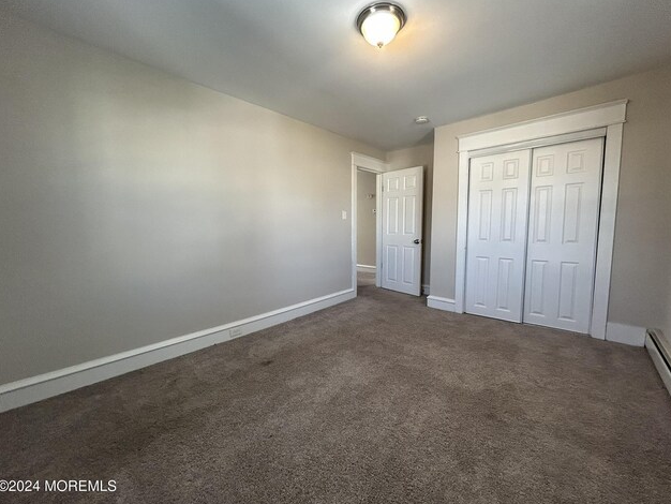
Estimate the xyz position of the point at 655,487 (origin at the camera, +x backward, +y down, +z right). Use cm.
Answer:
(-114, 105, 143)

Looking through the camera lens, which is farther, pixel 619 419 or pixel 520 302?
pixel 520 302

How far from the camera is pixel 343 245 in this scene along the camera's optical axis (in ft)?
13.4

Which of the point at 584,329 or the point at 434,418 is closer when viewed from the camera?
the point at 434,418

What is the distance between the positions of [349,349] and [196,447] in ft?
4.69

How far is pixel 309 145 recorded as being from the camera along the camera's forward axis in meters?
3.48

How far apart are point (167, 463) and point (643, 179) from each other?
420 centimetres

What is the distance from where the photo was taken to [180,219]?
243cm

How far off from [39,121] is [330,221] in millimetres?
2858

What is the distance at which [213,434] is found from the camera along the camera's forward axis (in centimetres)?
150

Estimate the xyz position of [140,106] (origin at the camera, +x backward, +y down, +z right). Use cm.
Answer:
(-217, -120, -161)

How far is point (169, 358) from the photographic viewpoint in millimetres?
2384

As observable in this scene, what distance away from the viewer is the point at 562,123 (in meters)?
2.68

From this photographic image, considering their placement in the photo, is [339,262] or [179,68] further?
[339,262]

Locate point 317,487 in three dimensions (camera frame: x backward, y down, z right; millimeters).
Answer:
(-1180, 1066, -79)

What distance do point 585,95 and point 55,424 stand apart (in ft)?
16.5

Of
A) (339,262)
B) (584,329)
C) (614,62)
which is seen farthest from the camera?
(339,262)

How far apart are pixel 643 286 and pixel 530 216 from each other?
44.7 inches

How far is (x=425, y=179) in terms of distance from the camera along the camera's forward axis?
4358mm

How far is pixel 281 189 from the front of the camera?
10.5ft

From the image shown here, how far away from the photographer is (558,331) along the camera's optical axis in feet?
9.25

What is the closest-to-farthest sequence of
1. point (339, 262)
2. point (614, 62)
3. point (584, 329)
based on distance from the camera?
point (614, 62) < point (584, 329) < point (339, 262)

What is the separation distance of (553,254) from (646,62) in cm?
177
